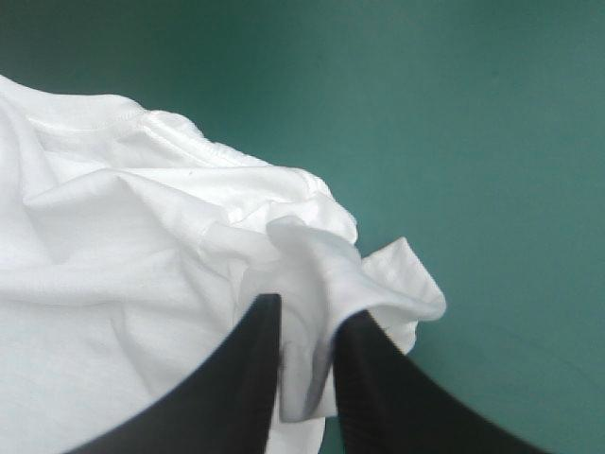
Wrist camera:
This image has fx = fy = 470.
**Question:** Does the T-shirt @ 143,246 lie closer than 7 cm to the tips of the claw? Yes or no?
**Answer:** No.

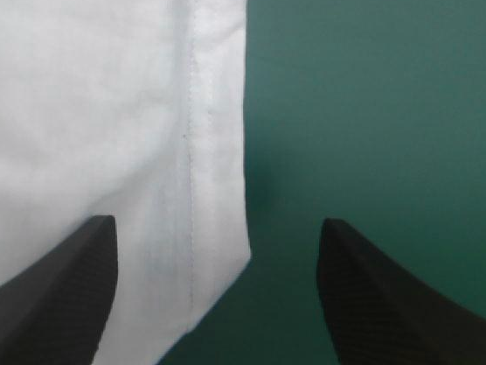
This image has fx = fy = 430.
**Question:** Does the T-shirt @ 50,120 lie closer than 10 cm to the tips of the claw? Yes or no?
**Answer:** Yes.

